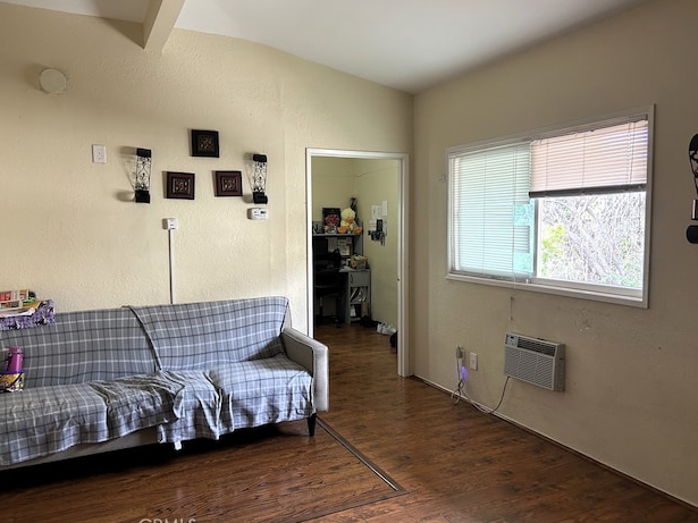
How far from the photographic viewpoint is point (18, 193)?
3.17 meters

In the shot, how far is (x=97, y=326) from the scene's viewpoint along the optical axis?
10.6 feet

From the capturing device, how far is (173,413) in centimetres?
283

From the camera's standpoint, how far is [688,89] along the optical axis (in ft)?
7.92

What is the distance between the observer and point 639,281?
2737mm

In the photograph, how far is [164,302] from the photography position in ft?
11.9

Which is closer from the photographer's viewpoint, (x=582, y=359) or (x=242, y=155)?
(x=582, y=359)

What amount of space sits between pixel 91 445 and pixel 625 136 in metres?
3.26

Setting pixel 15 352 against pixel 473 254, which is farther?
pixel 473 254

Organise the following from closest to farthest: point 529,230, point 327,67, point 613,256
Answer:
point 613,256 < point 529,230 < point 327,67

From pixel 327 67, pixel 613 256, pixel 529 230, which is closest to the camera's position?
pixel 613 256

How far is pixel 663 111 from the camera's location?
8.29 feet

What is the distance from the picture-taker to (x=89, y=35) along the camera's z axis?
10.9 ft

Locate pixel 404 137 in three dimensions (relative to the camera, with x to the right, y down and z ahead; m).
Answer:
(0.48, -1.06, 4.40)

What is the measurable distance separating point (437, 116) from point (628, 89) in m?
1.65

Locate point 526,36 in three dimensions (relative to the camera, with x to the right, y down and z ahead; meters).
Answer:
(1.06, -1.35, 3.09)

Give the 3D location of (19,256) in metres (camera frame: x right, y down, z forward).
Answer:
(-2.03, -0.03, 3.18)

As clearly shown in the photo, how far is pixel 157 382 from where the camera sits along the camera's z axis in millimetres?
2980

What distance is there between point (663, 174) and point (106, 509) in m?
3.15

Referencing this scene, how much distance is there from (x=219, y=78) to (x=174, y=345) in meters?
1.90

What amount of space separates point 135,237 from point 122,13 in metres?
1.43

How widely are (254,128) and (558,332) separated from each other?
254 centimetres

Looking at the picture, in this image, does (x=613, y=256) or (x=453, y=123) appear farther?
(x=453, y=123)
